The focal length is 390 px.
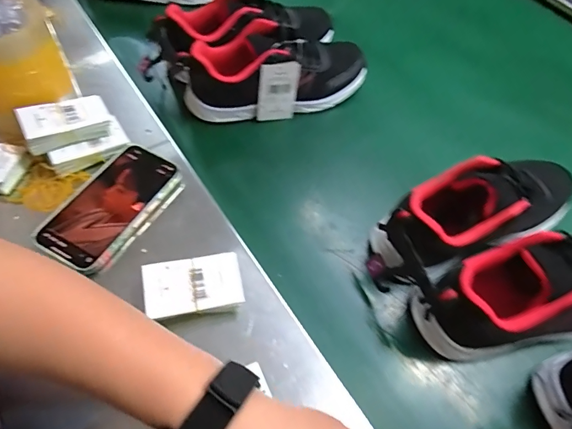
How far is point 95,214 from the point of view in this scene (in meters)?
0.391

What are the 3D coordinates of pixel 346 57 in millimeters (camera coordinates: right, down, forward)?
(83, -216, 536)

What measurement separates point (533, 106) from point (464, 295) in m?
0.399

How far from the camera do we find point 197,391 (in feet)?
0.699

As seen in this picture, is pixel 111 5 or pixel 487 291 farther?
pixel 111 5

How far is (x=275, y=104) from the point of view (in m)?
0.516

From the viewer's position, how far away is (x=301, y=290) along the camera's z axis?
42.8 cm

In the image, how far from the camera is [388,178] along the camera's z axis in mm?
504

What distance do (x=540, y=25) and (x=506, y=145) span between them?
29.2 centimetres

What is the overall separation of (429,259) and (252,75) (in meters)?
0.300

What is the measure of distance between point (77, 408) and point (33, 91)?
32.9cm

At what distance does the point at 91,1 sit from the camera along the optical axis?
2.177ft

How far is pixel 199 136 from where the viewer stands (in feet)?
1.720

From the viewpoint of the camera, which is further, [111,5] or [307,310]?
[111,5]

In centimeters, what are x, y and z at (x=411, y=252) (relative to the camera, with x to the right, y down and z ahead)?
(11.5, 3.5, 35.5)

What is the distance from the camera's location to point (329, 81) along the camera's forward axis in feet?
1.747

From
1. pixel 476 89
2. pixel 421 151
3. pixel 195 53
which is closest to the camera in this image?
pixel 195 53

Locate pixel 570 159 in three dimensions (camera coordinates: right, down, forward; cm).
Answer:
(38.7, -7.5, 53.0)

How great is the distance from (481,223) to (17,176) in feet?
1.575

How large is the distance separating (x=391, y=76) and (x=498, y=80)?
0.557 feet

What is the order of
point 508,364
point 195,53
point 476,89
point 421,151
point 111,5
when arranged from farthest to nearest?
point 111,5, point 476,89, point 421,151, point 195,53, point 508,364

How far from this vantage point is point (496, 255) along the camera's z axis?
36.8cm

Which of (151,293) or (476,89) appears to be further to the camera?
(476,89)
